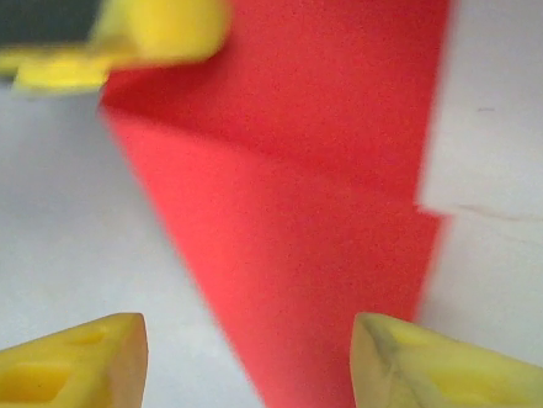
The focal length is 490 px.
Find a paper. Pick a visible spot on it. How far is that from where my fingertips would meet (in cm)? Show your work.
Where the fingertips would meet: pixel (249, 338), depth ≈ 9.4 cm
Paper: pixel (319, 54), depth ≈ 15.2 cm
Forward = object depth − fingertip depth = 15.2 − 9.4 = 5.8 cm
Right of the fingertips ≈ 2.3 cm
Down from the fingertips ≈ -6.8 cm
Total distance = √(forward² + right² + down²) = √(5.8² + 2.3² + (-6.8)²) = 9.2 cm
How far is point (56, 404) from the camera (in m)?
0.061
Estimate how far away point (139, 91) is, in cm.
14.7
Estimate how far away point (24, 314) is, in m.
0.215
